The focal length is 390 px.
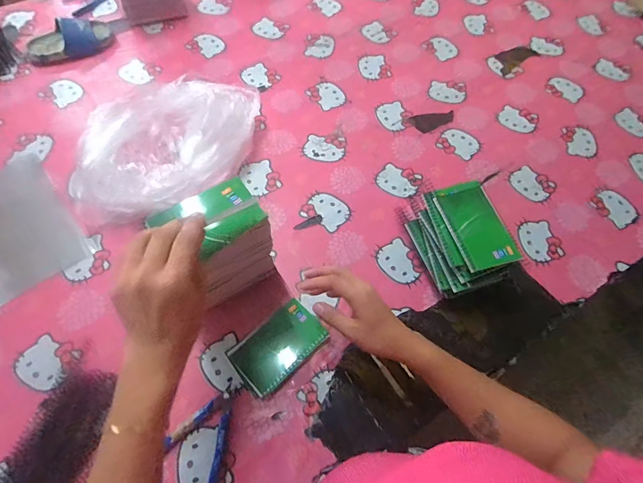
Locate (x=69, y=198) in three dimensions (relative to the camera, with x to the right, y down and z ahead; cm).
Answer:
(-45.4, -7.8, 69.7)

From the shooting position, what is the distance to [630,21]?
3.465 feet

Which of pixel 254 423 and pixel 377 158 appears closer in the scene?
pixel 254 423

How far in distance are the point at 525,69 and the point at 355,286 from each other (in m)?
0.759

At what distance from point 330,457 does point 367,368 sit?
0.129 m

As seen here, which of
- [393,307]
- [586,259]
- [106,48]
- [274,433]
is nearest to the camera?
[274,433]

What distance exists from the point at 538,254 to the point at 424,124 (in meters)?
0.346

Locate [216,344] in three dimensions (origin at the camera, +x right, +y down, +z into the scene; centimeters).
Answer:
(-15.8, 15.5, 58.4)

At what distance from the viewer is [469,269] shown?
56.5 cm

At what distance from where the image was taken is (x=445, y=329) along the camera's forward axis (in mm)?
614

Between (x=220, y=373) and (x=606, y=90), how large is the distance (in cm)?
105.1

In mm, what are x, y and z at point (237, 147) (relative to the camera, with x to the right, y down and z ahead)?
(-155, -172, 712)

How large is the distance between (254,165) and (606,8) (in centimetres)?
116.2

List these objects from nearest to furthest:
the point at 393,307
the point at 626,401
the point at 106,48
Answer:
the point at 393,307 → the point at 106,48 → the point at 626,401

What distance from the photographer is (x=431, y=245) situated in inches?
24.15

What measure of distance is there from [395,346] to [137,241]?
0.307 meters

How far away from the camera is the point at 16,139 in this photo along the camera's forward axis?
75.1 centimetres

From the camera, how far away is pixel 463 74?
89.6 centimetres

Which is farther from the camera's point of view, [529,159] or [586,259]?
[529,159]

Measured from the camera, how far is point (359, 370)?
577 mm

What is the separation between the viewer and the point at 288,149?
2.518 ft

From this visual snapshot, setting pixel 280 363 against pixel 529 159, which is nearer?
pixel 280 363

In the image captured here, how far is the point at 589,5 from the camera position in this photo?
3.816ft
